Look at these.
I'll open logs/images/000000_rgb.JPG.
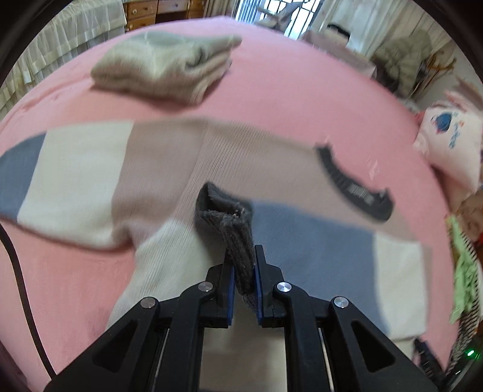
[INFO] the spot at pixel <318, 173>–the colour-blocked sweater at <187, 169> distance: 6 inches.
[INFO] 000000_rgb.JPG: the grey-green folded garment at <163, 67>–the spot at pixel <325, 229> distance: 11 inches.
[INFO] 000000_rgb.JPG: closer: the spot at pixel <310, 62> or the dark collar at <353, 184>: The dark collar at <353, 184>.
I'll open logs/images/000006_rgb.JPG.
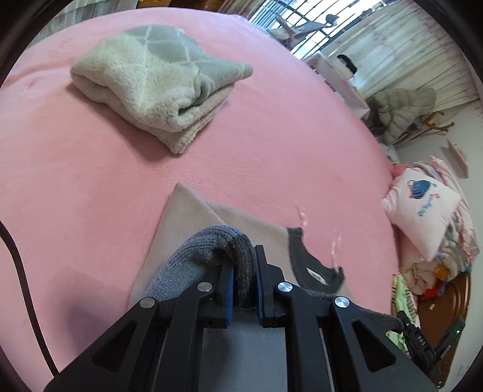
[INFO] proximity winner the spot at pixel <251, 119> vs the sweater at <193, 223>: The sweater at <193, 223>.
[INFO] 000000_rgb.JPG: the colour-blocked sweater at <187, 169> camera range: 6 inches.
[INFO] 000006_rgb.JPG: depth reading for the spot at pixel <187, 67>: 7 inches.
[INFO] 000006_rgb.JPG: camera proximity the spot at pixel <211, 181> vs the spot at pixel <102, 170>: The spot at pixel <102, 170>.
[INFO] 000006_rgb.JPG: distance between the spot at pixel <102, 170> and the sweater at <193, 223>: 5 inches.
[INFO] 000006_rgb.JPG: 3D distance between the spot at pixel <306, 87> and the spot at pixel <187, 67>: 25 inches.
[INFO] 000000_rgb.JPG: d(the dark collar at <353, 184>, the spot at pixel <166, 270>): 9 inches.
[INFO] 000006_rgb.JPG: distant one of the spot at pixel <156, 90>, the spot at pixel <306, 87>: The spot at pixel <306, 87>.
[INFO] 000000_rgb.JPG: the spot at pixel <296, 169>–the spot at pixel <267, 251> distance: 4 inches.
